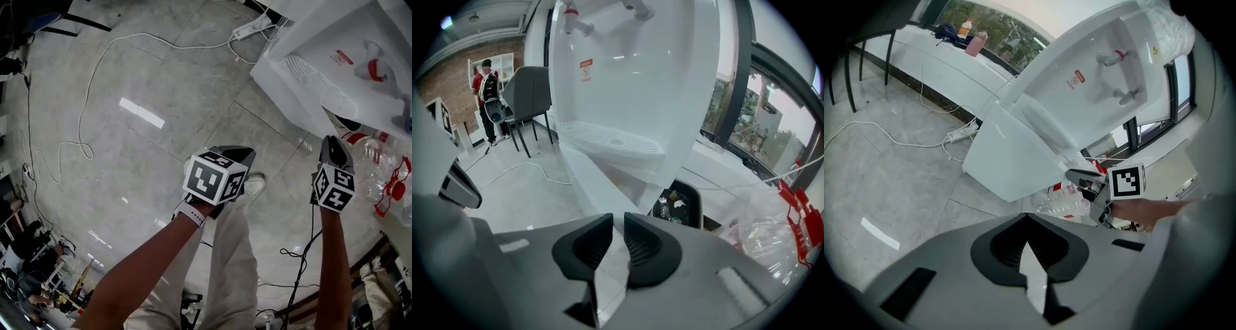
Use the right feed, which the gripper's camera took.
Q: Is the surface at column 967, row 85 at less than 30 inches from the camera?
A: Yes
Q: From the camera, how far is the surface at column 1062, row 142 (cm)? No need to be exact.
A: 27 centimeters
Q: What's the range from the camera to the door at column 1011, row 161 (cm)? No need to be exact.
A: 31 centimeters
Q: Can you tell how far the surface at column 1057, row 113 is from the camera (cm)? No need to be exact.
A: 25 centimeters
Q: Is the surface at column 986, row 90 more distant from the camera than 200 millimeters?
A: Yes
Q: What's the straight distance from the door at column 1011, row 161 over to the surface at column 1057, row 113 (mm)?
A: 201 millimeters
